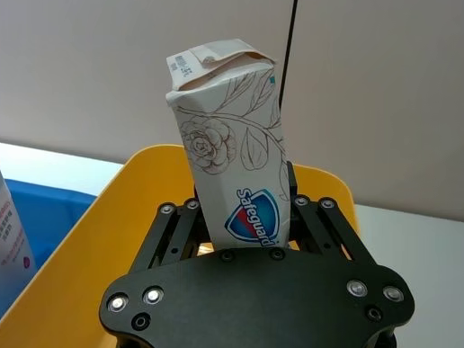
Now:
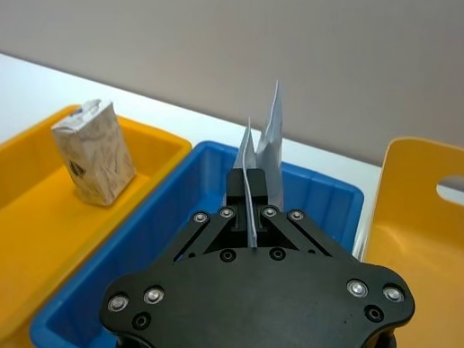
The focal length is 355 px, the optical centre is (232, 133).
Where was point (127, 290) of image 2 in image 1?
on the gripper
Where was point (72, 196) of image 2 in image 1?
out of view
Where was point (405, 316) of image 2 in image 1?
on the gripper
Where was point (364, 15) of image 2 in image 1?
[116, 25]
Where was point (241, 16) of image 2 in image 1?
[5, 31]
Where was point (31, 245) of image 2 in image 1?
out of view
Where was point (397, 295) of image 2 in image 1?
on the gripper
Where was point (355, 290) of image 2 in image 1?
on the gripper
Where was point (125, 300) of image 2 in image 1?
on the gripper
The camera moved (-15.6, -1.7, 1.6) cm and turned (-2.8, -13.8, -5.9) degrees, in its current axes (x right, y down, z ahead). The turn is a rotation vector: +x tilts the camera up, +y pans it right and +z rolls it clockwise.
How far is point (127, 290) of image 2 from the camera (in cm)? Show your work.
In image 1: it moves with the camera, so can't triangulate
Depth: about 10.7 cm
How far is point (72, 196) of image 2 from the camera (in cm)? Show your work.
In image 1: out of view, so can't triangulate
Depth: about 38.7 cm
